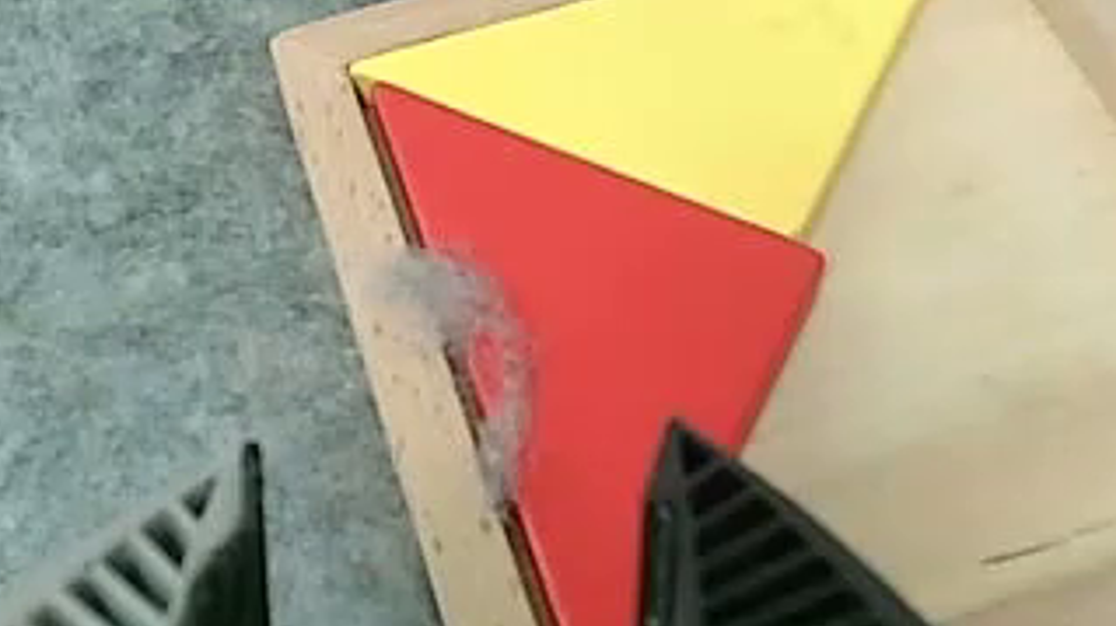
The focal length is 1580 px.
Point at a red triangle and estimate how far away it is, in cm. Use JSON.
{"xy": [662, 306], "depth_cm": 20.3}
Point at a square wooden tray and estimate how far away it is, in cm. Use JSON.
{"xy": [1096, 393], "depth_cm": 19.9}
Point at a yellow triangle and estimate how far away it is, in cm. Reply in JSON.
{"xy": [715, 82], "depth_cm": 22.3}
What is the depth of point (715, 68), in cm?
22.4
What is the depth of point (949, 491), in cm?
19.3
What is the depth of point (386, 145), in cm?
22.2
